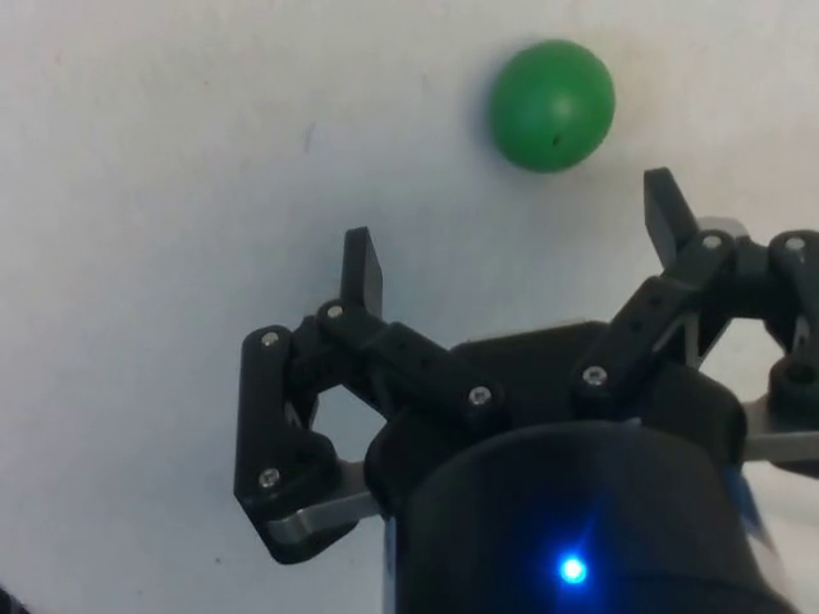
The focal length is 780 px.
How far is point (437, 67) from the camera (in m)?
0.288
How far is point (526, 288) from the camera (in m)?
0.348
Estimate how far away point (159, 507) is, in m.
0.463
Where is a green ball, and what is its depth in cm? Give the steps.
Position in the image: (553, 95)
Endpoints: (508, 63), (594, 149)
Apparent span = sqrt((594 - 508)^2 + (149 - 63)^2) = 122 px
Actual span: about 4.1 cm
Depth = focal length * actual span / apparent span = 780 * 4.1 / 122 = 26.2 cm
